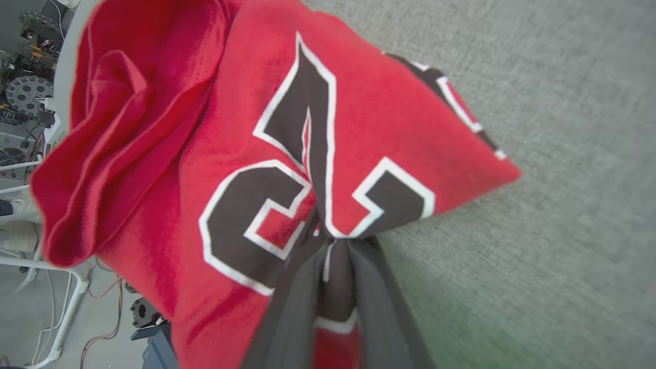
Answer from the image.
**How far off is pixel <563, 277> from pixel <494, 266>, in inches?**
roughly 0.7 inches

**Estimate how far pixel <127, 249> lies from pixel <555, 355> in the physical scene. Give it in inches.**
6.8 inches or so.

**What's the distance to pixel <555, 355> from the camera position, in inches?**
2.8 inches, roughly.

**What is the distance between the camera and pixel <494, 266>, in inches?**
It's roughly 3.1 inches from the lens.

**Relative to pixel <586, 73>, how far back does pixel <127, 249> sit, in inches?**
Estimated 1.8 inches.

